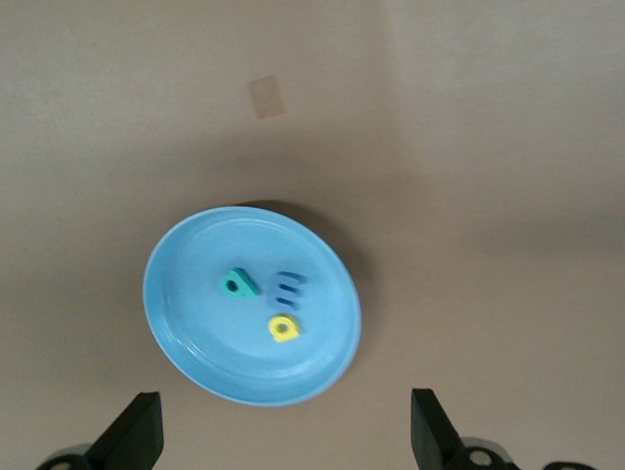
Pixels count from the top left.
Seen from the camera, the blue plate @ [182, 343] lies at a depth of 40.8 cm.
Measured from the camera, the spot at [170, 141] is 35.9 cm away.
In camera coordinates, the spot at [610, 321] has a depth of 34.8 cm.
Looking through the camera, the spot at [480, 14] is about 29.1 cm away.
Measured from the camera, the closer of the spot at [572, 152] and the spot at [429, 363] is the spot at [572, 152].
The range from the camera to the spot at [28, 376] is 47.9 cm.
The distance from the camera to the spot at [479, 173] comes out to 32.6 cm.
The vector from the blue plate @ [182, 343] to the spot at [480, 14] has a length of 37.4 cm.
